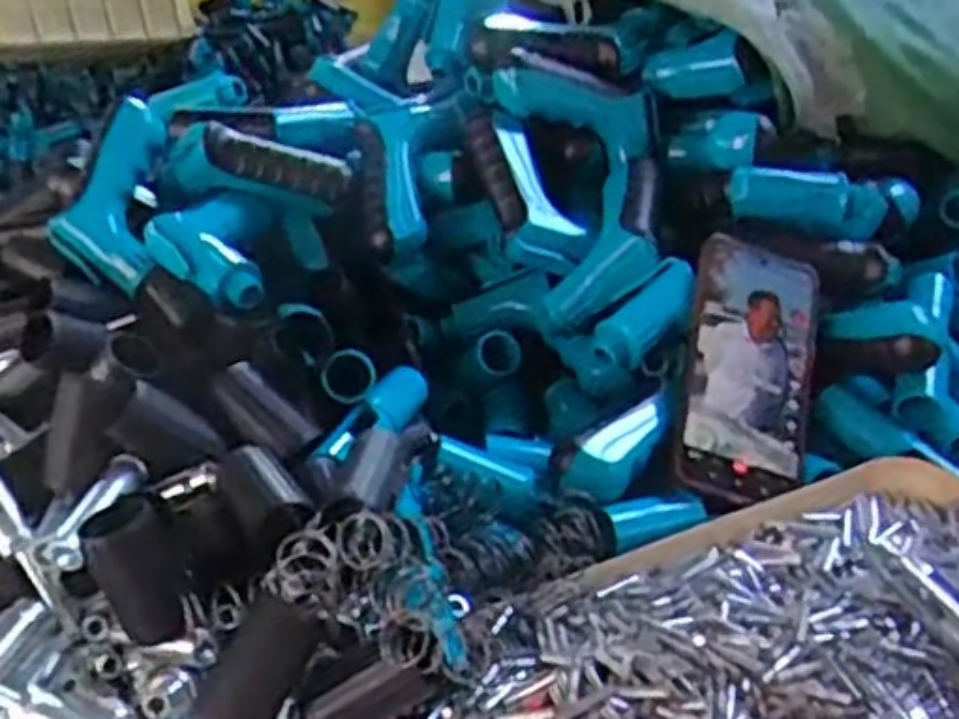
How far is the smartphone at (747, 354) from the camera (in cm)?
63.6
